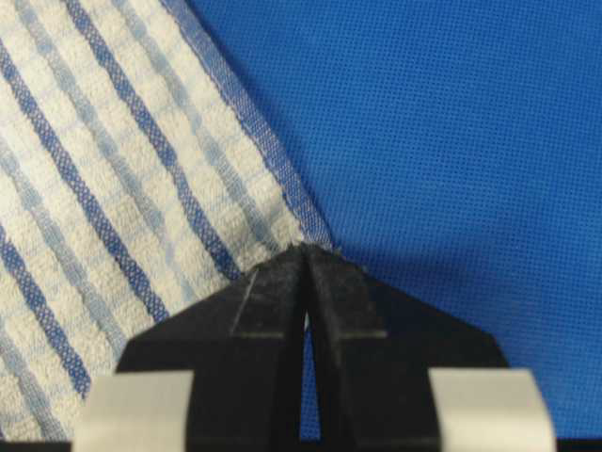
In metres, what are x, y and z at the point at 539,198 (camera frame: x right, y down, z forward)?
(0.060, -0.009, 0.151)

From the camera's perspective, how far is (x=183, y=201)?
167 millimetres

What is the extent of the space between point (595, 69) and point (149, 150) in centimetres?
11.5

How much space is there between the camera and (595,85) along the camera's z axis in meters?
0.154

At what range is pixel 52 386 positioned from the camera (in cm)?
14.5

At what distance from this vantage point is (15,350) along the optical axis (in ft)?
0.483

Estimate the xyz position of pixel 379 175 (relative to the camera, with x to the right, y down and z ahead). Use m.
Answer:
(0.020, -0.015, 0.152)

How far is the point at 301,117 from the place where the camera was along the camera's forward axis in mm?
155

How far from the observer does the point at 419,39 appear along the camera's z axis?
156mm

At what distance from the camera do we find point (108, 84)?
0.510 ft

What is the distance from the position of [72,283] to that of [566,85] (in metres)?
0.132

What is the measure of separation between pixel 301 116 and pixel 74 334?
77 mm

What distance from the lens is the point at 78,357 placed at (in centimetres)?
14.8

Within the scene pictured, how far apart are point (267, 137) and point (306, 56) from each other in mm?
24

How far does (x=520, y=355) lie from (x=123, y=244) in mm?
100

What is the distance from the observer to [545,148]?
15.3 centimetres

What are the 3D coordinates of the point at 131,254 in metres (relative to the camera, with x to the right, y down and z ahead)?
(-0.041, 0.005, 0.149)
